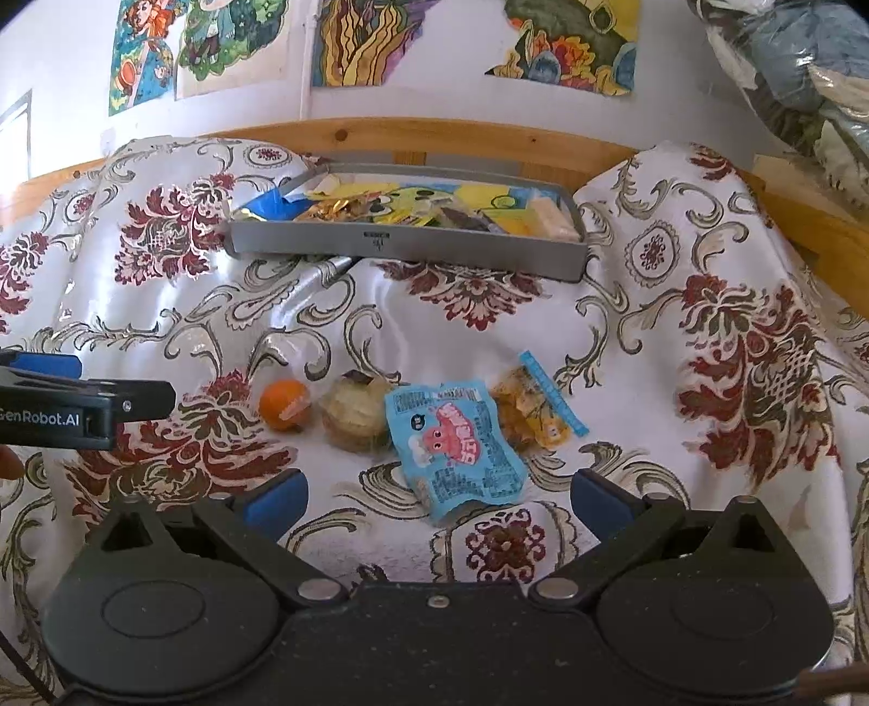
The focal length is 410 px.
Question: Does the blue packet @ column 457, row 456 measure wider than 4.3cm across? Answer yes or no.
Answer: yes

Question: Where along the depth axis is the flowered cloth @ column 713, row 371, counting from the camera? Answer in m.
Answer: 0.217m

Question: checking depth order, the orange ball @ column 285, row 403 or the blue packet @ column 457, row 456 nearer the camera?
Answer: the blue packet

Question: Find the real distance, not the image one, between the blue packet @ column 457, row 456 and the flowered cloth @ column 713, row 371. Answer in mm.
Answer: 172mm

